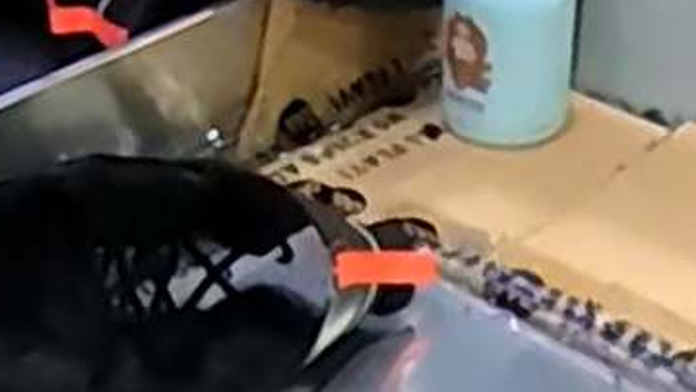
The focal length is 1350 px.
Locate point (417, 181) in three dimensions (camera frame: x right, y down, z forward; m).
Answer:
(0.041, -0.009, 0.808)

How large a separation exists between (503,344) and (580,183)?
0.145 metres

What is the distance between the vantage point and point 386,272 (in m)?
0.675

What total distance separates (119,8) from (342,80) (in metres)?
0.151

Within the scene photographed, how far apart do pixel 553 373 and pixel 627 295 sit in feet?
0.236

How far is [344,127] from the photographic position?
85.5 centimetres

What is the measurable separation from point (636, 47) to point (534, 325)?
0.803 feet

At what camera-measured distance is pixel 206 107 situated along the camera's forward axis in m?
0.818

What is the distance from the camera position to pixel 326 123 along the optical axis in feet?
2.843

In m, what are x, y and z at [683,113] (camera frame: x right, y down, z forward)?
(0.207, -0.052, 0.857)

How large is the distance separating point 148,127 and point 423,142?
0.172 metres

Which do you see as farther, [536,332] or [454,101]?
[454,101]

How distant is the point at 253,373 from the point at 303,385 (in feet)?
0.143

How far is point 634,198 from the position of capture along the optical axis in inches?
30.64

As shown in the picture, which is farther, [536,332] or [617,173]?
[617,173]

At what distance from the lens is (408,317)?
69.8 centimetres

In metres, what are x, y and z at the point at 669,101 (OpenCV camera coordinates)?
(0.199, -0.059, 0.859)

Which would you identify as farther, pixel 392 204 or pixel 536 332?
pixel 392 204

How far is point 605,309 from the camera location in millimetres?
700

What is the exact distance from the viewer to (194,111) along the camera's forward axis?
0.818 m

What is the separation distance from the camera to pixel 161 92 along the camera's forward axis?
2.550 feet
